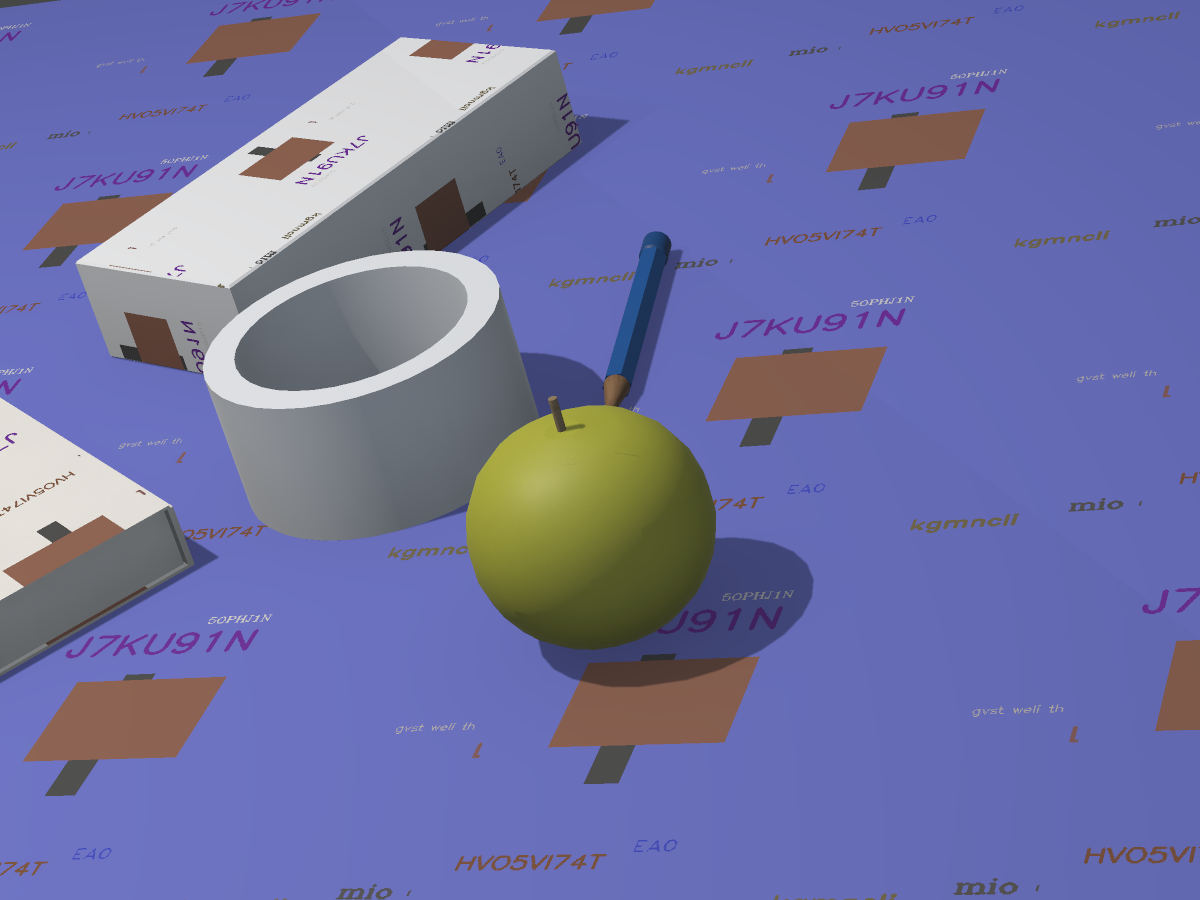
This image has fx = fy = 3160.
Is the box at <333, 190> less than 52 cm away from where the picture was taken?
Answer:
No.
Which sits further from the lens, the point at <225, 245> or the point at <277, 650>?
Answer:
The point at <225, 245>.
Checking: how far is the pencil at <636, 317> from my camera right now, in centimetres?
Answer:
102.9 cm.
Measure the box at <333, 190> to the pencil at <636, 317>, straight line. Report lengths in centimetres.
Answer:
13.7 cm.
